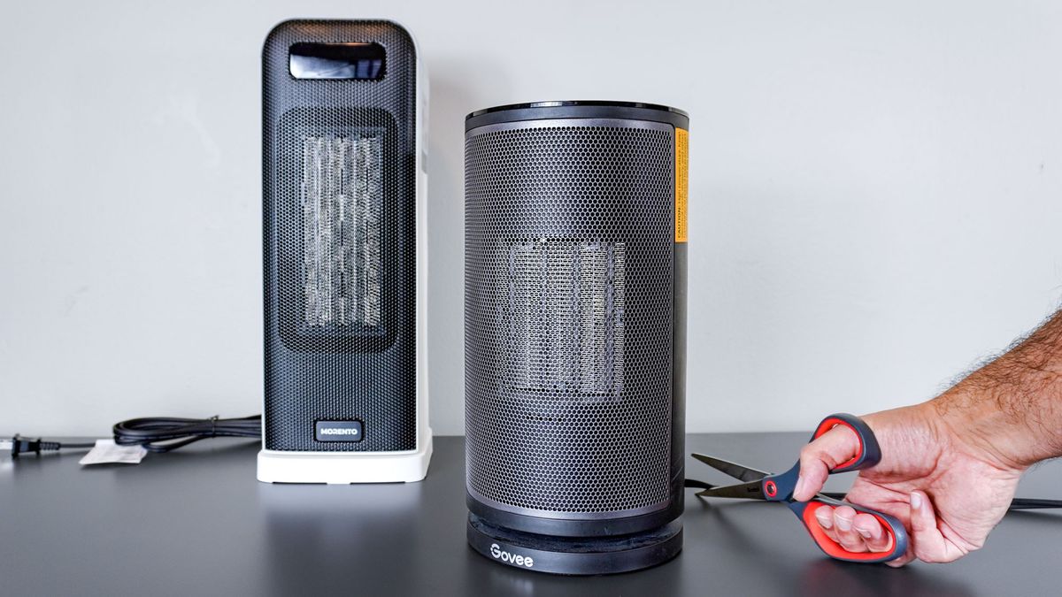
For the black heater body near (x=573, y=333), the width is fourteen centimetres.
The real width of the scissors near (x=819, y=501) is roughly eight centimetres.
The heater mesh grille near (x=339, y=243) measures twelve centimetres across.
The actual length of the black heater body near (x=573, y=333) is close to thirty centimetres.
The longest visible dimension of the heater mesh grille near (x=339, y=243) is thirty-four centimetres.
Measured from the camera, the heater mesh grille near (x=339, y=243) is ninety-six centimetres away.
